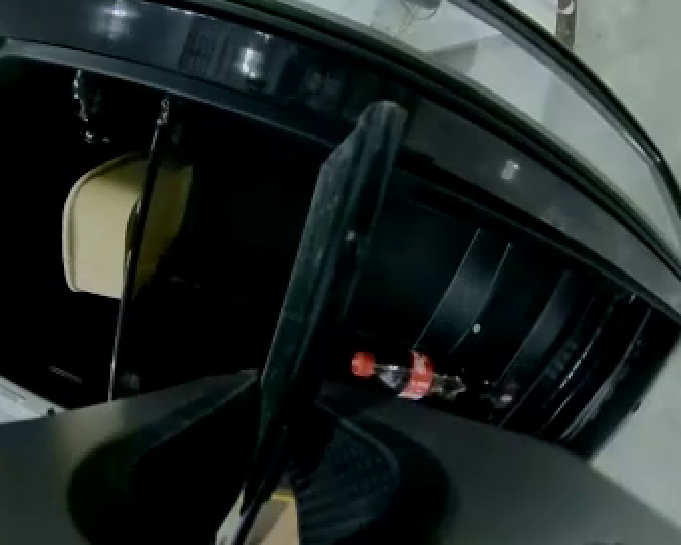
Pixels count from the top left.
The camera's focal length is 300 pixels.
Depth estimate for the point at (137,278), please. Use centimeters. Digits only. 21.6
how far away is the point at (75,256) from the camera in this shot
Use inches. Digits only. 6.9
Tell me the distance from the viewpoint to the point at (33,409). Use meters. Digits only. 0.219
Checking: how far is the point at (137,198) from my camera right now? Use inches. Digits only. 7.3
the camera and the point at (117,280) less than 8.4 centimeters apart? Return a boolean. false
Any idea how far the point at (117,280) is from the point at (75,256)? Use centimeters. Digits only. 3.9
